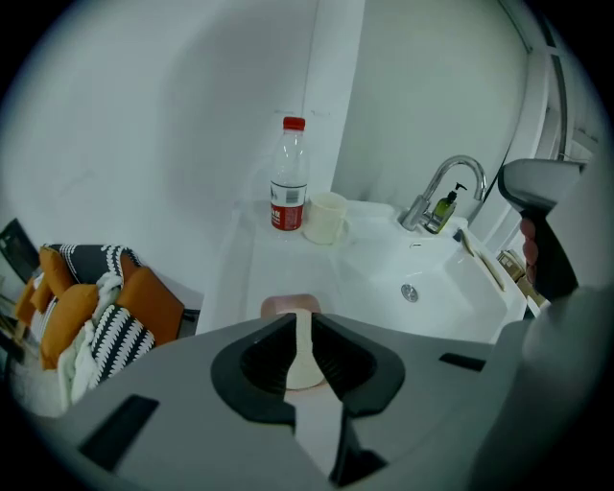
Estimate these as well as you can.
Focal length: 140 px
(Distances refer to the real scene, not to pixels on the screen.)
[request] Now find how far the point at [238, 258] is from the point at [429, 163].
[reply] 854 millimetres
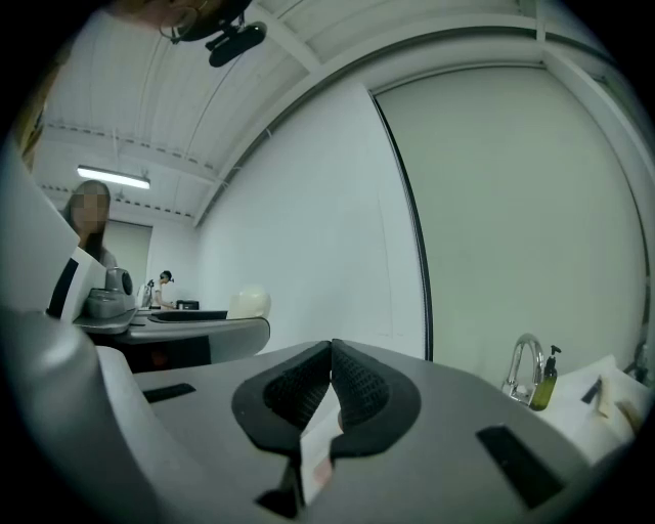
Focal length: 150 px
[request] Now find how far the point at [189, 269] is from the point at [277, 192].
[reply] 3268 millimetres
